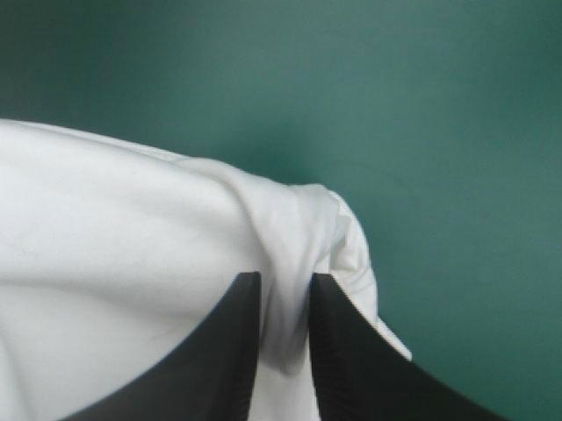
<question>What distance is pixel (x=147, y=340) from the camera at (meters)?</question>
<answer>approximately 0.152 m</answer>
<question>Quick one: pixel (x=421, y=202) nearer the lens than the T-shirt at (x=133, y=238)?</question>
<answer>no</answer>
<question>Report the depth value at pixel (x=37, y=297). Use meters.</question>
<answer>approximately 0.150 m</answer>
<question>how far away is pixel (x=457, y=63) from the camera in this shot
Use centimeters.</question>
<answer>approximately 15.9 cm</answer>
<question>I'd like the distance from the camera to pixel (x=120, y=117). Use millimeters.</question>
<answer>approximately 161 mm</answer>
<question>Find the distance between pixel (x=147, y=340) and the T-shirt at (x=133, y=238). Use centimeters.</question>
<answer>approximately 3.7 cm</answer>
